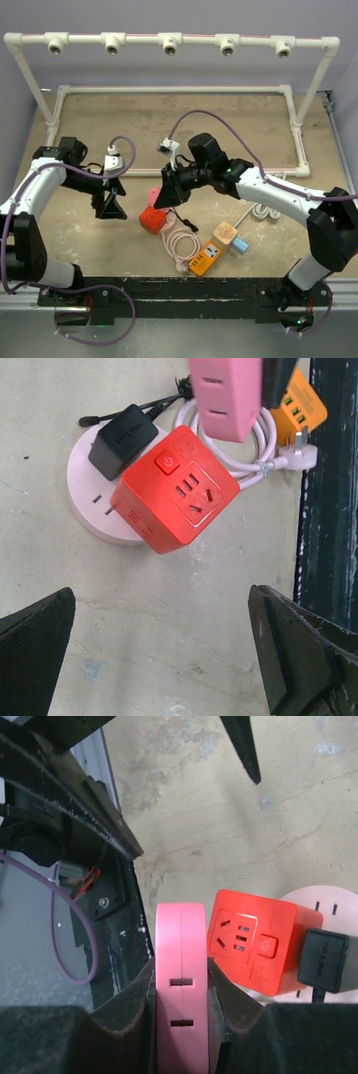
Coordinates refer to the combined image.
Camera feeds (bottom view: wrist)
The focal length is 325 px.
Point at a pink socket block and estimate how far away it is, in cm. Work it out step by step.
Position in the image: (181, 954)
Edges: (156, 988), (208, 987)
Apparent size = sqrt((208 - 156)^2 + (988 - 987)^2) = 52 px
Actual size: about 1.5 cm
Depth = focal length * actual size / apparent size = 325 * 1.5 / 52 = 9.4 cm
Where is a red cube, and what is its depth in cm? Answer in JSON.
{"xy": [253, 943], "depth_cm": 20.7}
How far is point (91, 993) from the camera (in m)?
0.42
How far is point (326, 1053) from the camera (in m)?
0.03
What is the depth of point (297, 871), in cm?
28.6
